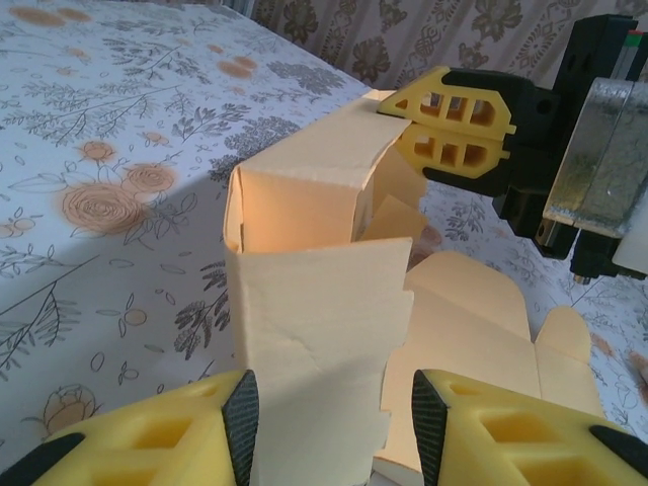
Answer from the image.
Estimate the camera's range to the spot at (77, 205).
214 millimeters
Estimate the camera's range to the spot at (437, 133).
186 millimeters
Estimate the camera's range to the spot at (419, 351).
225 millimeters
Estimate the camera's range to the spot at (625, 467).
55 millimeters
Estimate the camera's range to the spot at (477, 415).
69 millimeters
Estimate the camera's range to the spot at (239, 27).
571 millimeters
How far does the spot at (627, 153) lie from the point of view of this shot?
107 millimeters
